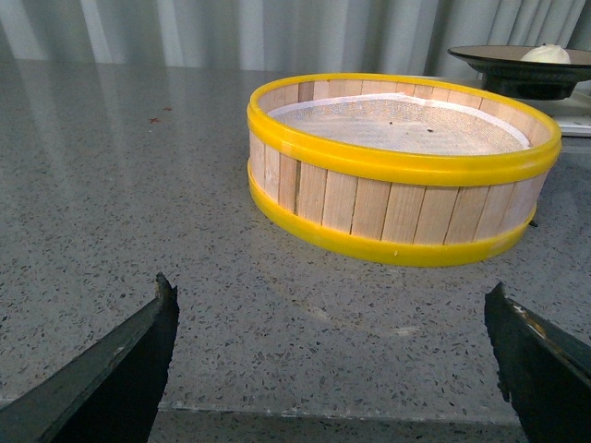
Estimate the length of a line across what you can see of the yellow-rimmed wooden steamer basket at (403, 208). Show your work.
Actual span ≈ 18.3 cm
Opposite edges: (250, 151), (542, 188)
Span in the image = √((542 - 250)² + (188 - 151)²) = 294 px
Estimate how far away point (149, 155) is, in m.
0.339
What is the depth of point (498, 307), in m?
0.094
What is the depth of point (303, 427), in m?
0.136
